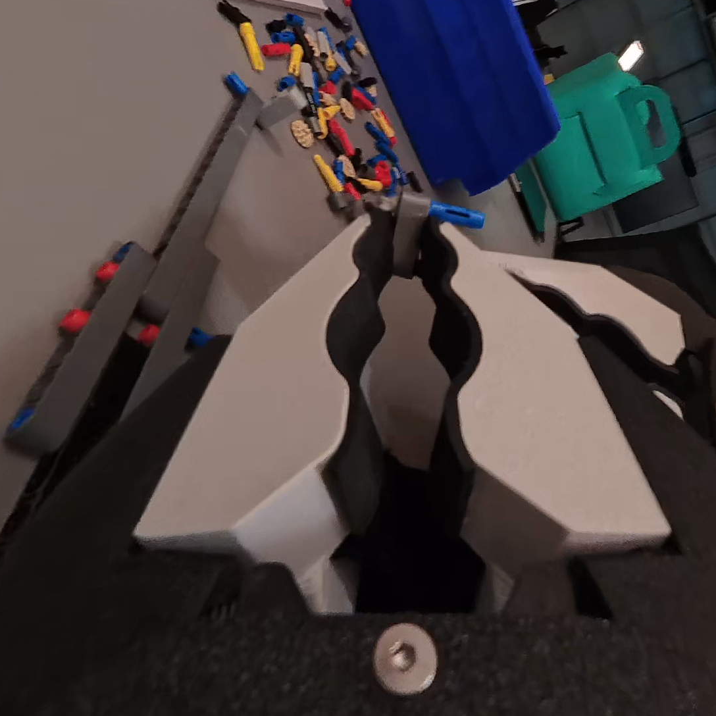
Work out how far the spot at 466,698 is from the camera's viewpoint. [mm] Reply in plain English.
From where the picture was taken, the spot at 466,698 is about 51 millimeters away.
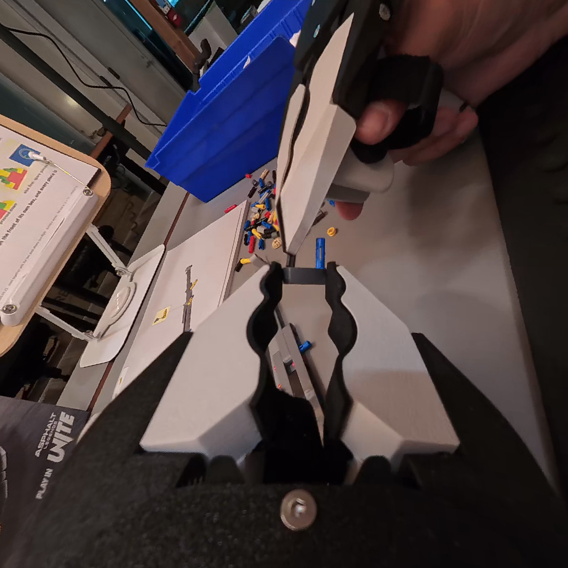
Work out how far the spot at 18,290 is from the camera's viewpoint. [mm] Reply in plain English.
From where the picture was taken, the spot at 18,290 is about 373 millimeters away.
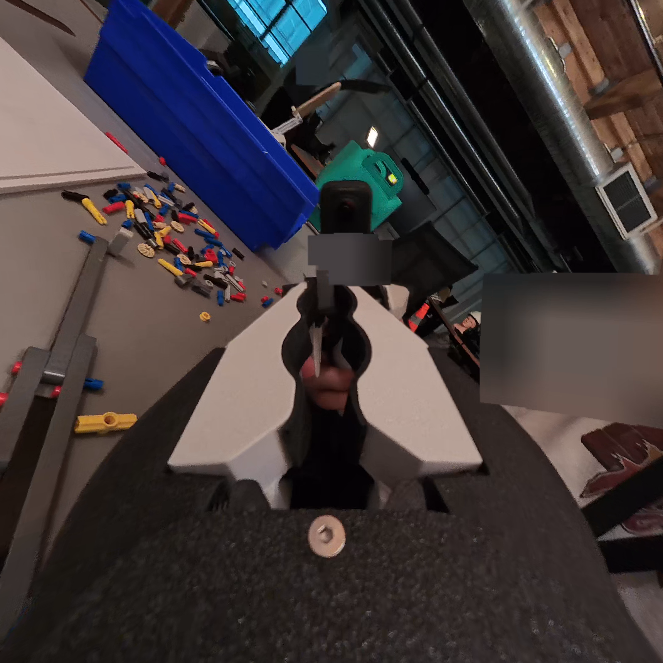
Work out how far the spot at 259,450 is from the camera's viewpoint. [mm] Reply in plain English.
From where the picture was taken, the spot at 259,450 is about 68 millimeters away.
